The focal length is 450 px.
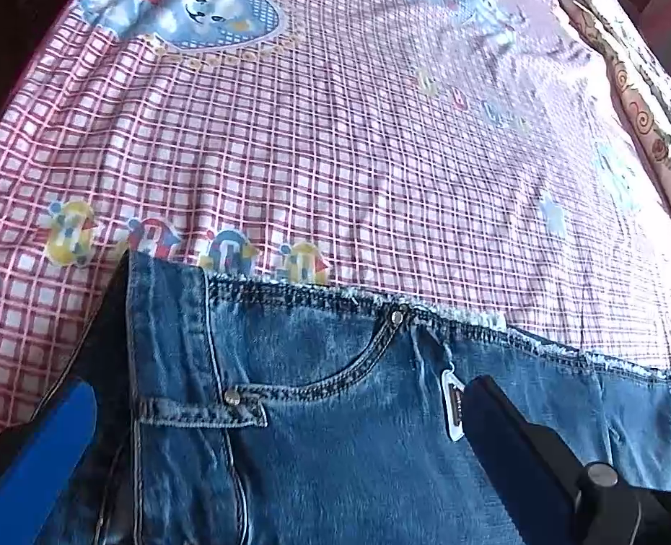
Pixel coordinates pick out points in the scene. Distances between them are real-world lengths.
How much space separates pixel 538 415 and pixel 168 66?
37.4 centimetres

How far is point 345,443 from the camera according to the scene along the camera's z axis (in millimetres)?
214

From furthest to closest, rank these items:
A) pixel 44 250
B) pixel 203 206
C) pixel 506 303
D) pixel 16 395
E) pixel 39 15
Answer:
1. pixel 39 15
2. pixel 506 303
3. pixel 203 206
4. pixel 44 250
5. pixel 16 395

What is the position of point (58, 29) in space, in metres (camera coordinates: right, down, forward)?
(-0.200, -0.182, 0.246)

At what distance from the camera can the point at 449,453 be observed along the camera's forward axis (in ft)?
0.799

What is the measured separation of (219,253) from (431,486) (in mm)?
179

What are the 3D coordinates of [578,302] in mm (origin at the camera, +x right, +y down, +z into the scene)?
(244, 31, 397)

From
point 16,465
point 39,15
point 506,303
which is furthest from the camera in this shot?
point 39,15

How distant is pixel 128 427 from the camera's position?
17.1 centimetres

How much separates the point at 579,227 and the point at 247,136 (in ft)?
1.236

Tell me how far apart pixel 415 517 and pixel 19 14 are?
73.7 cm

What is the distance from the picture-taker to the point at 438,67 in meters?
0.441

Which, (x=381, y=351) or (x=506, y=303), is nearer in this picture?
(x=381, y=351)

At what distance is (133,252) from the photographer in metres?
0.204

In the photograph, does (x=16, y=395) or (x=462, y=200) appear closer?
(x=16, y=395)

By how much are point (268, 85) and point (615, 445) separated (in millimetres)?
428

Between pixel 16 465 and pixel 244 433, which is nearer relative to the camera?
pixel 16 465

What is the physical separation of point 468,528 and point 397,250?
0.191m

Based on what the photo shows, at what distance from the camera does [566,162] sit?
497 millimetres

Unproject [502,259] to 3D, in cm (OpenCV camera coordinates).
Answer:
(14.2, -1.0, 35.9)

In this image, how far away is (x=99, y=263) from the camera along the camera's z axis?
0.210 metres

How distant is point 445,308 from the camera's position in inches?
12.05

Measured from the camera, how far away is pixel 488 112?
1.473 ft
